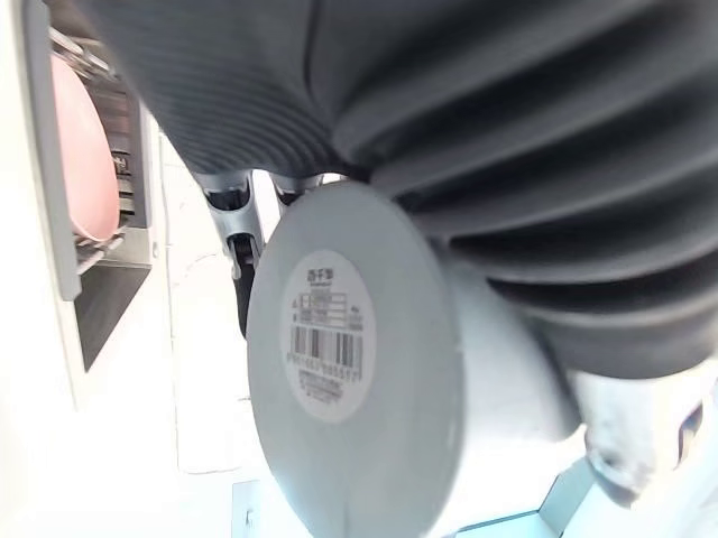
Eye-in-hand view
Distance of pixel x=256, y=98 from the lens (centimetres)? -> 7.1 cm
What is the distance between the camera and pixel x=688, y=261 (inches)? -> 2.1 in
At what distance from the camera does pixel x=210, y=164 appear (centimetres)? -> 9.5 cm
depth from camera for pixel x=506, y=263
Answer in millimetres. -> 62 mm
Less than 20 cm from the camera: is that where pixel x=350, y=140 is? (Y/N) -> Y
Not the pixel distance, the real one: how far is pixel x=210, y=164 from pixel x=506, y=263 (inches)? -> 3.2 in
